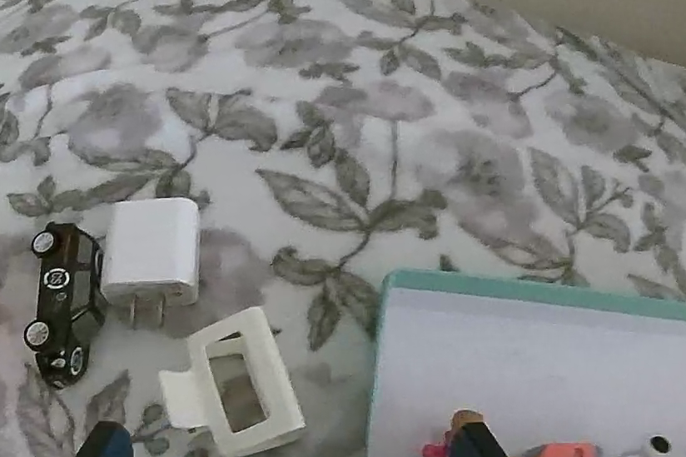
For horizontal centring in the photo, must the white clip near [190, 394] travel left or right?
right
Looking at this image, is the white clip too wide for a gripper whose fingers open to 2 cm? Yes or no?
yes
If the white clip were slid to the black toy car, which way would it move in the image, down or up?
up
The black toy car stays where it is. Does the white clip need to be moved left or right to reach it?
left
